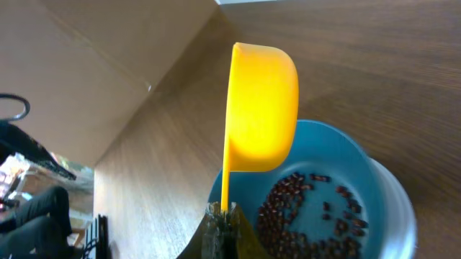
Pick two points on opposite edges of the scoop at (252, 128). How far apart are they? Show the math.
Physical size ~ 3.2 cm
Edge pixels: (225, 126), (294, 133)
Apparent size = sqrt((294 - 225)**2 + (133 - 126)**2) = 69 px
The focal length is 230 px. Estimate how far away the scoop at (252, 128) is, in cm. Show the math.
Distance from the camera = focal length * physical size / apparent size = 230 * 3.2 / 69 = 10.7 cm
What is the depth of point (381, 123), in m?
0.279
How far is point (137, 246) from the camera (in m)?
0.474
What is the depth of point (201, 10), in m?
0.888
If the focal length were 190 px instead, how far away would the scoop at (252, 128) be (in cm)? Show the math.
Distance from the camera = focal length * physical size / apparent size = 190 * 3.2 / 69 = 8.8 cm
